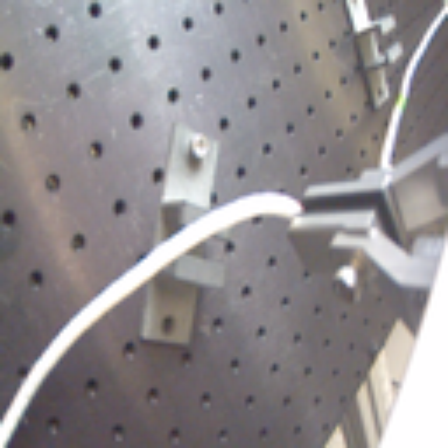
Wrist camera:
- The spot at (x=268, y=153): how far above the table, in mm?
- 0 millimetres
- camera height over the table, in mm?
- 179 millimetres
